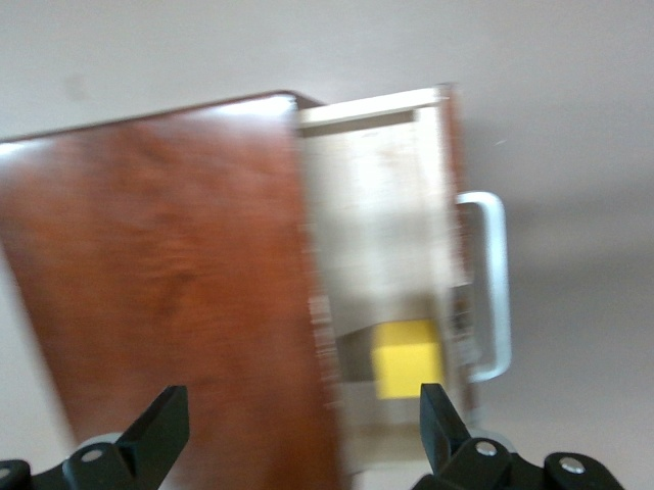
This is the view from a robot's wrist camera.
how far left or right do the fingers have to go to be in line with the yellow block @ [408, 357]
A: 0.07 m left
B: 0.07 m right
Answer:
B
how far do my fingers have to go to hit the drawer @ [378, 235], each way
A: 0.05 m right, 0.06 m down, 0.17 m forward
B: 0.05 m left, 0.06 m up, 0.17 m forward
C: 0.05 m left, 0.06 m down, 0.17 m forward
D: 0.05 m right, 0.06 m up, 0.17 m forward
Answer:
D
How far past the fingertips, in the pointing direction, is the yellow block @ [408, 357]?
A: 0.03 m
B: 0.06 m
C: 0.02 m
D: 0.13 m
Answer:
D
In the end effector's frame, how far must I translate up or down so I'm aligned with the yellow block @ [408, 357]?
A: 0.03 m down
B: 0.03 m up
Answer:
A
